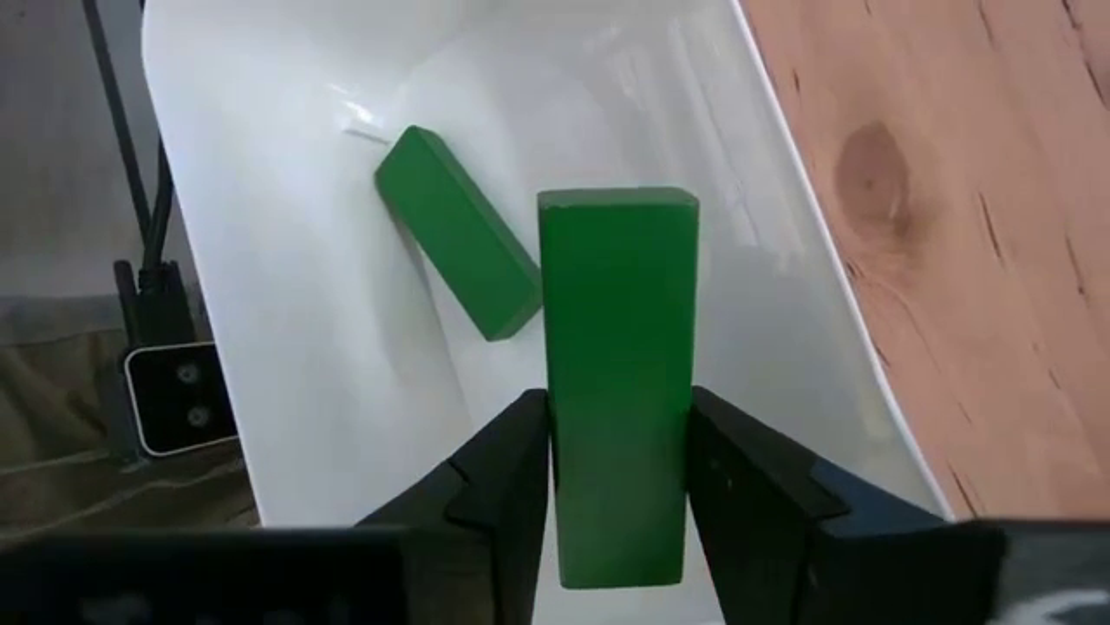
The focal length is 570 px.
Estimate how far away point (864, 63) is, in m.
0.145
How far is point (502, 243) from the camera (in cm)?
18.1
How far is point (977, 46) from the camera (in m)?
0.134
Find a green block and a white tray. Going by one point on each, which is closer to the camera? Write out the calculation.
Green block: pixel (618, 233), depth ≈ 8.8 cm
White tray: pixel (576, 92), depth ≈ 17.7 cm
Comparison: 8.8 < 17.7
Closer to the camera: green block
